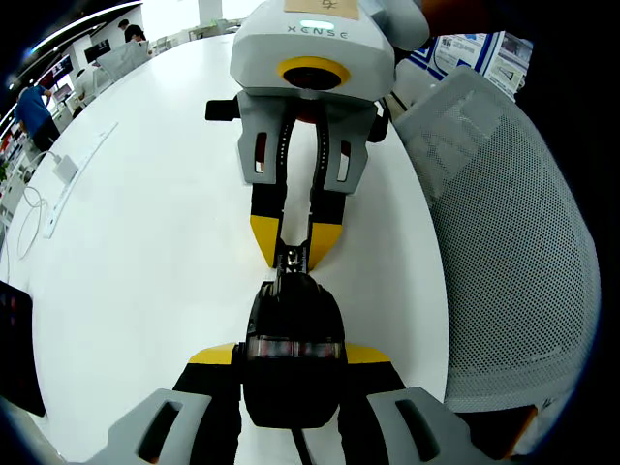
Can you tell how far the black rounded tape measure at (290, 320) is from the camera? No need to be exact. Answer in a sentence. The depth of the black rounded tape measure at (290, 320) is 9cm.
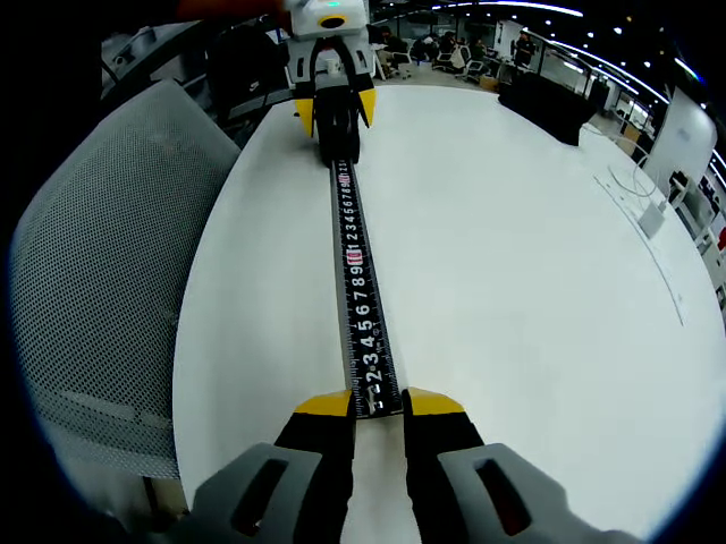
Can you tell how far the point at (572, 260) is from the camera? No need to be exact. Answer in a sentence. The depth of the point at (572, 260) is 17cm.
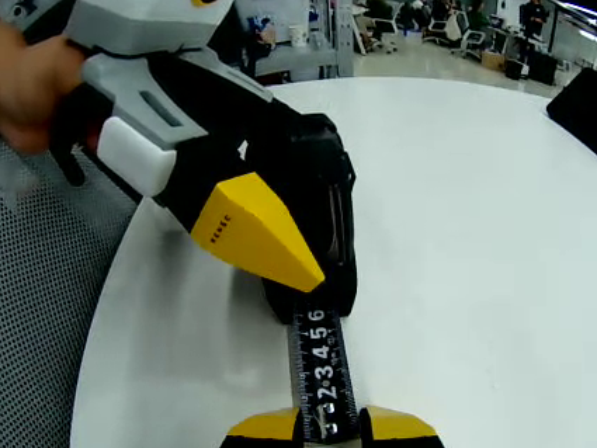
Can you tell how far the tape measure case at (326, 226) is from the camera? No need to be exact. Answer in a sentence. The depth of the tape measure case at (326, 226) is 12cm.
